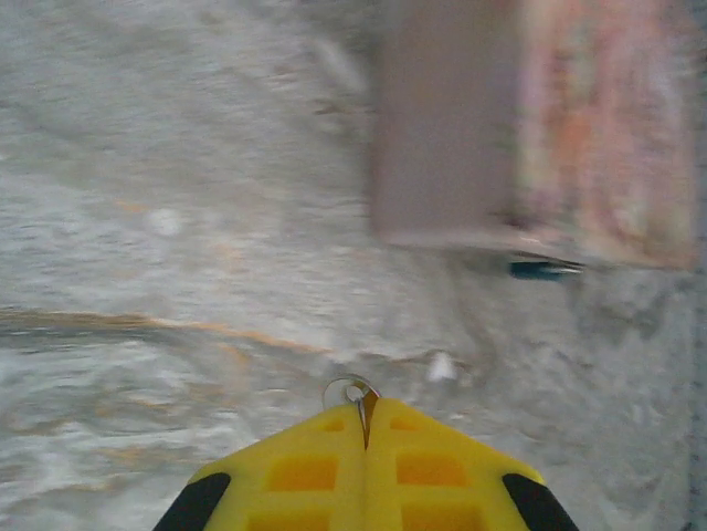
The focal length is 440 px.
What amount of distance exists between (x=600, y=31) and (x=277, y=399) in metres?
0.226

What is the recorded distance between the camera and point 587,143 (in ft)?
0.636

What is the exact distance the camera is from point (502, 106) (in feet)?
0.540

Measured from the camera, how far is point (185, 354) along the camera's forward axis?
0.167 m

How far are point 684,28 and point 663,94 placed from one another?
64 mm

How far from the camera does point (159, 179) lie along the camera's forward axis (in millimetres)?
160

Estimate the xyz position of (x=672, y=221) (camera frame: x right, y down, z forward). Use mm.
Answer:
(206, -29, 282)

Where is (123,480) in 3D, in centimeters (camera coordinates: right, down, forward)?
(-8.4, 7.7, 15.3)

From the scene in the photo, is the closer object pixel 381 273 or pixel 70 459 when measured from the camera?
pixel 70 459

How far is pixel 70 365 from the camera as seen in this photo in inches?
5.61

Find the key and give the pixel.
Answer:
(362, 405)

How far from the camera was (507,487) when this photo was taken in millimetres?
60

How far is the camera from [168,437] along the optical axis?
16.3 cm

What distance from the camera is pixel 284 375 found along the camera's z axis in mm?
195

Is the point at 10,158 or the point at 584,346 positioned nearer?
the point at 10,158

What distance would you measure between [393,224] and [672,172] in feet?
0.668

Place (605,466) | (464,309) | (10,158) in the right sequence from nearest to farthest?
1. (10,158)
2. (464,309)
3. (605,466)

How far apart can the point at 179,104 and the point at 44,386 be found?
0.108 metres
